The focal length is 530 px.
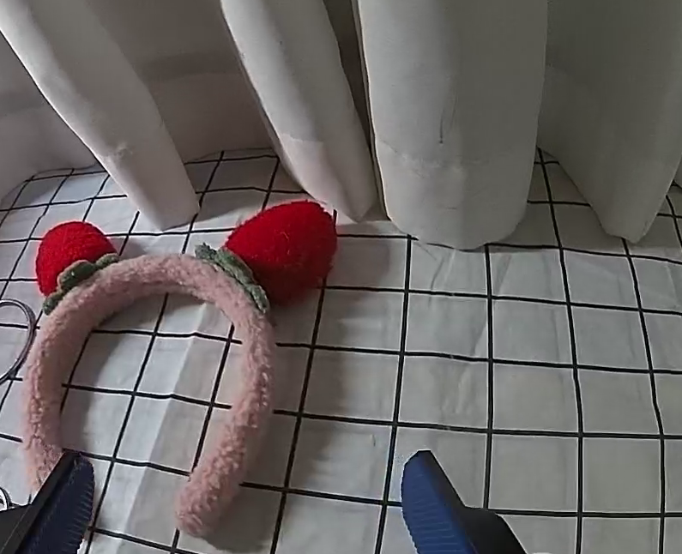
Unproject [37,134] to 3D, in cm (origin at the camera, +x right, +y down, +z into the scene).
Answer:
(-24.8, -12.8, 38.2)

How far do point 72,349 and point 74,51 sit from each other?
6.79 inches

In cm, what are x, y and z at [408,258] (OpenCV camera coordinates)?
(4.0, -1.1, 30.7)

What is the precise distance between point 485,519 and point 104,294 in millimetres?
255

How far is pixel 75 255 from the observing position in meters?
0.292

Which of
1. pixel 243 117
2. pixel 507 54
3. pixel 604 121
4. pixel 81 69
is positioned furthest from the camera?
pixel 243 117

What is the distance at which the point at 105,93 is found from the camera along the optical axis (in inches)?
10.37

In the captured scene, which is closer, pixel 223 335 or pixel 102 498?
pixel 102 498

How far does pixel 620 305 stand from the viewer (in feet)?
0.902

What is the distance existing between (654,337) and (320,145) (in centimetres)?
21.3

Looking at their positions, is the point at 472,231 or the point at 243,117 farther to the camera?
the point at 243,117

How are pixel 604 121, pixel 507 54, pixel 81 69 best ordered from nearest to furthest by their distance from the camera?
pixel 507 54 → pixel 81 69 → pixel 604 121

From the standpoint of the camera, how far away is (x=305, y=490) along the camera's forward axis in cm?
23.1

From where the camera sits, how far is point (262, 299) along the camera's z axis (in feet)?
0.850

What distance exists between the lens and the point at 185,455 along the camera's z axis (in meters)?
0.243

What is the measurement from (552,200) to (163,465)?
28.1 centimetres

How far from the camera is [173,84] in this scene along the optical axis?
1.119 feet

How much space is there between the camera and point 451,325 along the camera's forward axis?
27.8 cm

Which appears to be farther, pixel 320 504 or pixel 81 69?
pixel 81 69

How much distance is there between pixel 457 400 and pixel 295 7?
0.199 metres

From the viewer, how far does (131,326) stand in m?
0.295

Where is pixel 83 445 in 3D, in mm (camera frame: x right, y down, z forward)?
(-137, 90, 250)

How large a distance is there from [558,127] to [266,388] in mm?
251
